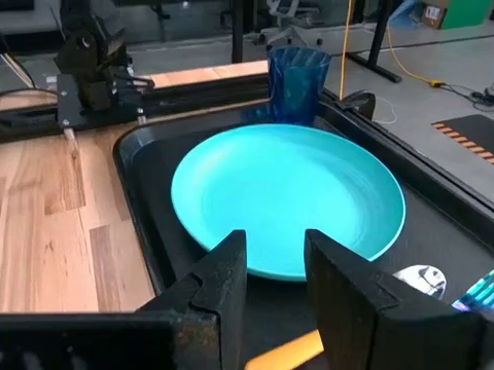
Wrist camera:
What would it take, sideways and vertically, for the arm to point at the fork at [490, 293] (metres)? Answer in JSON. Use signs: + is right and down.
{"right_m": 0.206, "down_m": 0.138}
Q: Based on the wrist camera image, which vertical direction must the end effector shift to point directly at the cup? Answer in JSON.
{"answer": "up"}
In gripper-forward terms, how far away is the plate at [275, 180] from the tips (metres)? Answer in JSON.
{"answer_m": 0.306}
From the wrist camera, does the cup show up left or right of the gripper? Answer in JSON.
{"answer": "right"}
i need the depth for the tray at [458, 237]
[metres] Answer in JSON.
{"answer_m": 0.366}
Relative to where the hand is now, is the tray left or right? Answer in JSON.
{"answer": "right"}
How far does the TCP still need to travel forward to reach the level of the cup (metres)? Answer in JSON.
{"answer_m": 0.422}
